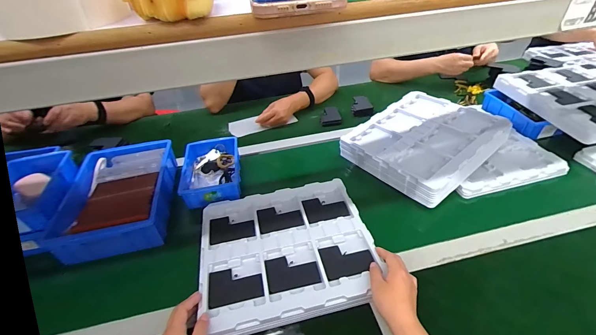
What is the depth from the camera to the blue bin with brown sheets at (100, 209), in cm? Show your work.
Edge pixels: (41, 240), (165, 240)
Actual span across the line of sight ≈ 27.9 cm
Span in the image = 165 - 41 = 124 px
Focal length ≈ 290 px
Depth = focal length * actual span / span in the image = 290 * 27.9 / 124 = 65.2 cm
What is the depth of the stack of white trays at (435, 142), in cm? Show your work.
Edge pixels: (339, 148), (510, 123)
Actual span across the line of sight ≈ 45.0 cm
Span in the image = sqrt((510 - 339)^2 + (148 - 123)^2) = 173 px
Depth = focal length * actual span / span in the image = 290 * 45.0 / 173 = 75.4 cm
